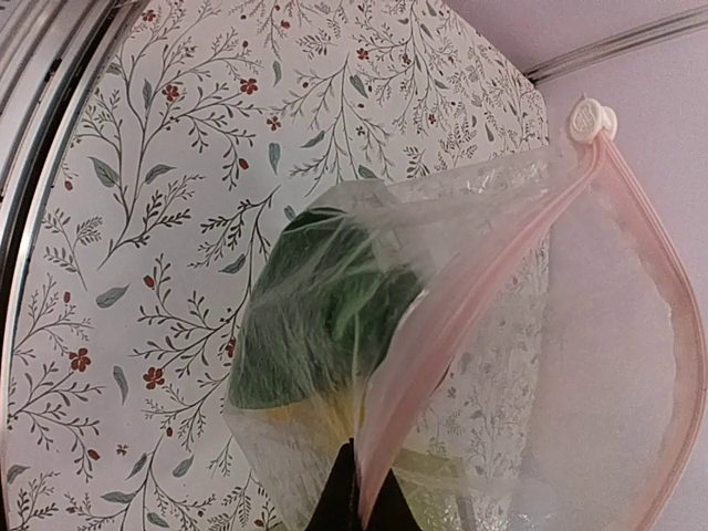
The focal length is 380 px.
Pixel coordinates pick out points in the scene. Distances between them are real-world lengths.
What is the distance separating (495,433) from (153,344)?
19.49 inches

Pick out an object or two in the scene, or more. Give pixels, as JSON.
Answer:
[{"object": "white slider", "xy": [590, 118]}]

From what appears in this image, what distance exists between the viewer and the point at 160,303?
27.3cm

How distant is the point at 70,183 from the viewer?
0.234m

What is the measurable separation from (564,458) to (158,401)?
62.6cm

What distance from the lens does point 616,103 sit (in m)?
0.554

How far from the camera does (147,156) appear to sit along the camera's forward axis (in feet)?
0.893

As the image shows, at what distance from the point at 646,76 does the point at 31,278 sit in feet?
2.999

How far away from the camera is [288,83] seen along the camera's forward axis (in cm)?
35.2

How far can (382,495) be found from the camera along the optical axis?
66mm

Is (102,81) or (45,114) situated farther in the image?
(102,81)

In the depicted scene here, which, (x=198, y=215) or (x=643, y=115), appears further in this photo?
(x=643, y=115)

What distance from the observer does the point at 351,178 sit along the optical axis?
1.274 feet

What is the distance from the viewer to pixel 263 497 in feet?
0.997

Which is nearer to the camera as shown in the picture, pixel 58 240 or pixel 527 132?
pixel 58 240

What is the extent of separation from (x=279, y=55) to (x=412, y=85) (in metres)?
0.189

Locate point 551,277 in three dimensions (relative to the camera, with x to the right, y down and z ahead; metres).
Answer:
(0.353, 0.026, 0.620)

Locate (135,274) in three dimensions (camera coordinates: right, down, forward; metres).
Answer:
(-0.174, 0.010, 0.263)
